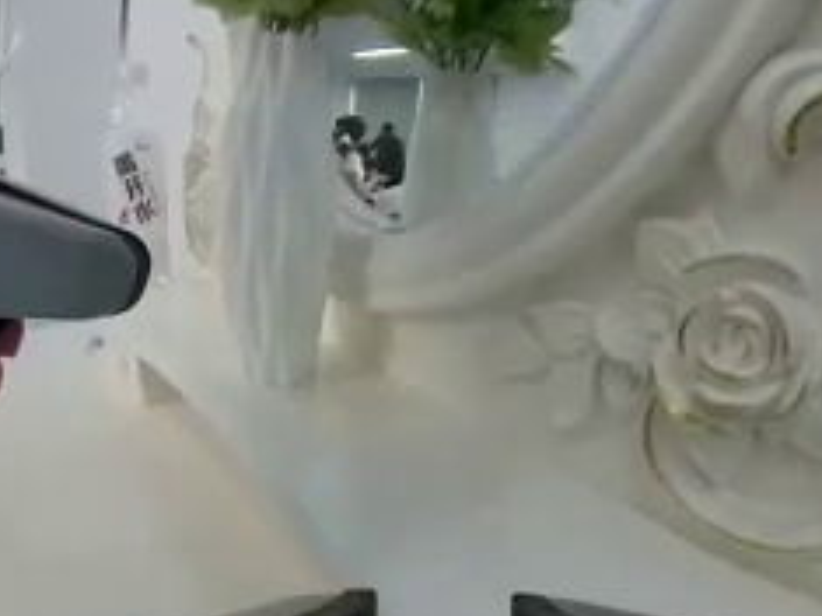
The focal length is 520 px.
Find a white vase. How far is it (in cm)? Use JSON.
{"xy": [278, 169], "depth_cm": 27.5}
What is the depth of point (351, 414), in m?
0.308
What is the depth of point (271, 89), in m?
0.263
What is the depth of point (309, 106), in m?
0.276
